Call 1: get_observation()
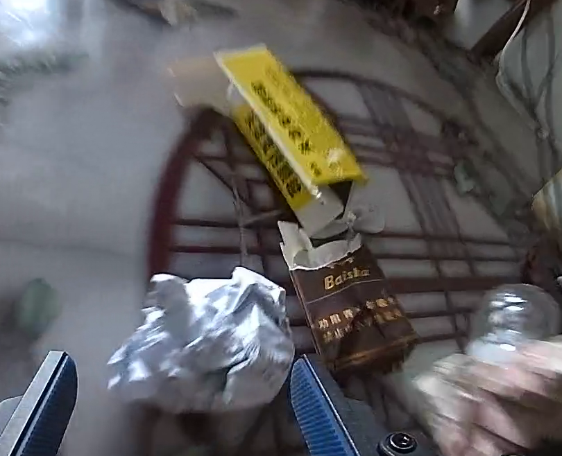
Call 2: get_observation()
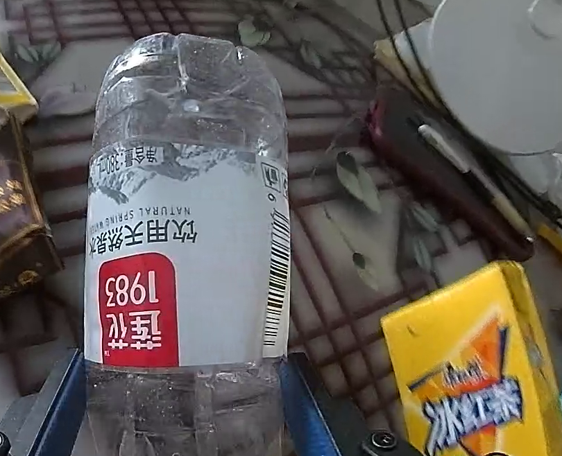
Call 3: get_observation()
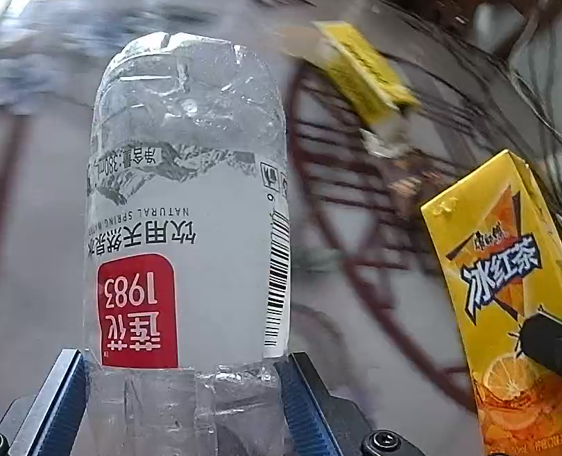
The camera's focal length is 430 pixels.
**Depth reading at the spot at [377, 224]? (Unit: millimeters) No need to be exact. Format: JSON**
{"value_mm": 309}

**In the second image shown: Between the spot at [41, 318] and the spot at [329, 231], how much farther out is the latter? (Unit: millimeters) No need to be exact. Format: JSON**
{"value_mm": 87}

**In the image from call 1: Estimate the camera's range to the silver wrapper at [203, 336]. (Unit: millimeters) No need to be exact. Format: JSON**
{"value_mm": 150}

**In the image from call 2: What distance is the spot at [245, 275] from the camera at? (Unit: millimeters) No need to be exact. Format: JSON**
{"value_mm": 95}

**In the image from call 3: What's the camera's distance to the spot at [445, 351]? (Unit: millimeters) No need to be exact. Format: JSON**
{"value_mm": 275}

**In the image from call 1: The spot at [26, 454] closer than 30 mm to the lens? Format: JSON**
{"value": false}

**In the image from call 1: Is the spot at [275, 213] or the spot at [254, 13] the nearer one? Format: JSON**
{"value": "spot at [275, 213]"}

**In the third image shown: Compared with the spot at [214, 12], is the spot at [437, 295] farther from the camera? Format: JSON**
{"value": false}

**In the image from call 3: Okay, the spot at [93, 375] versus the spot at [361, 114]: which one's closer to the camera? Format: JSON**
{"value": "spot at [93, 375]"}

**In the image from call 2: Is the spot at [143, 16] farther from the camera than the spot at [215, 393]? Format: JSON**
{"value": true}

